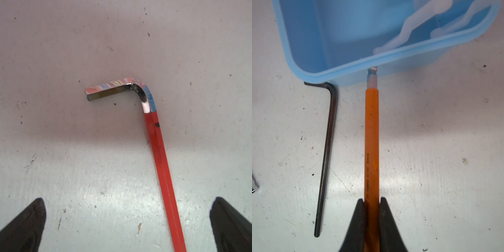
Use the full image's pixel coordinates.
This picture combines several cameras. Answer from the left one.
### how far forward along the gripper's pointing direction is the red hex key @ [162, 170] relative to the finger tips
About 4.6cm

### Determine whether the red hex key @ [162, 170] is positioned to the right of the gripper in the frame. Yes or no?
Yes

